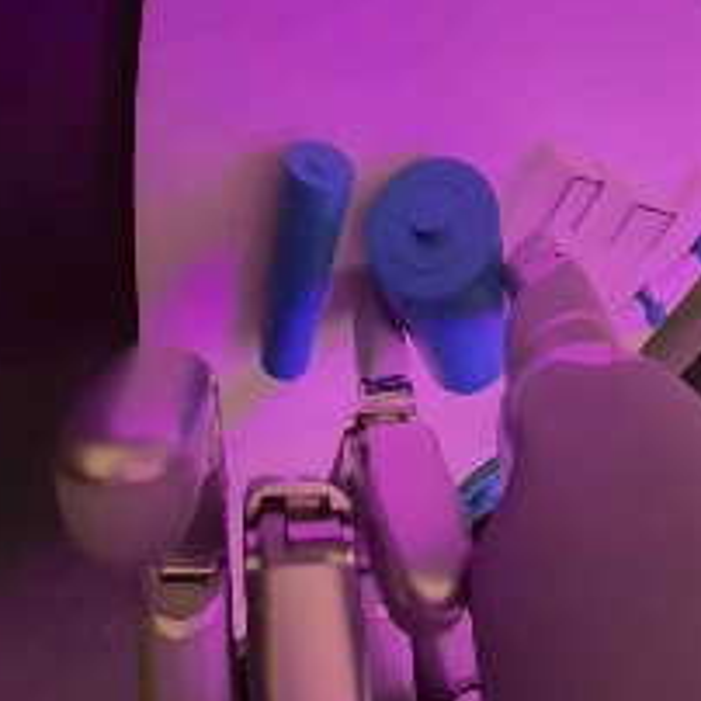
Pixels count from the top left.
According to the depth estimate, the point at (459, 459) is 29.5 cm from the camera.
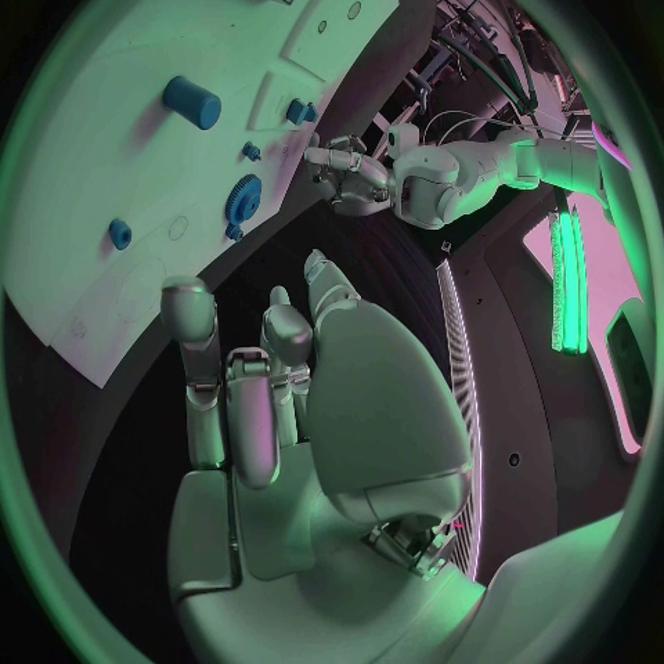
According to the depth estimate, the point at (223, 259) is 29.5 cm from the camera.
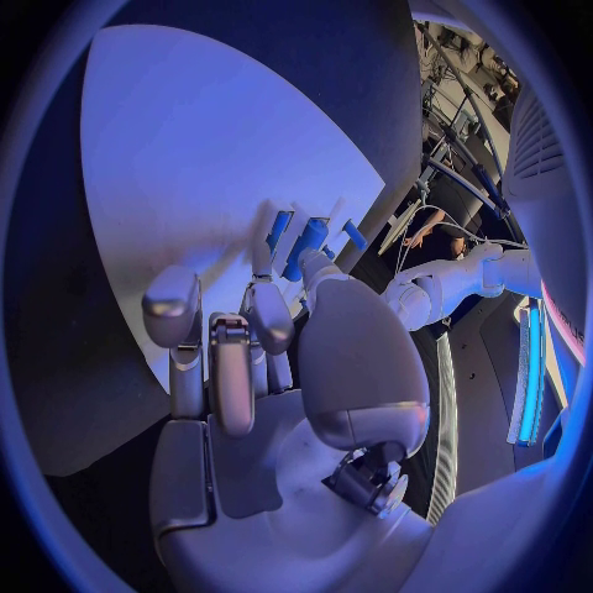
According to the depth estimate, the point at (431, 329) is 227.0 cm from the camera.
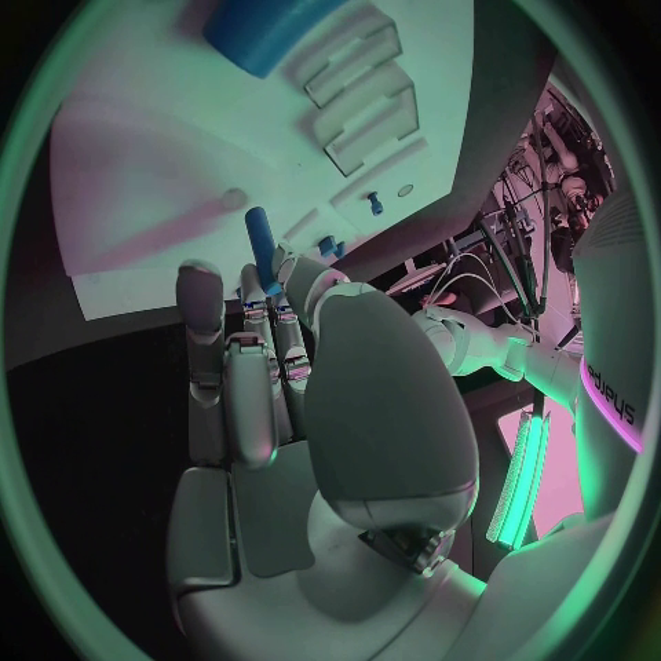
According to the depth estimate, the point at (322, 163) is 13.2 cm from the camera.
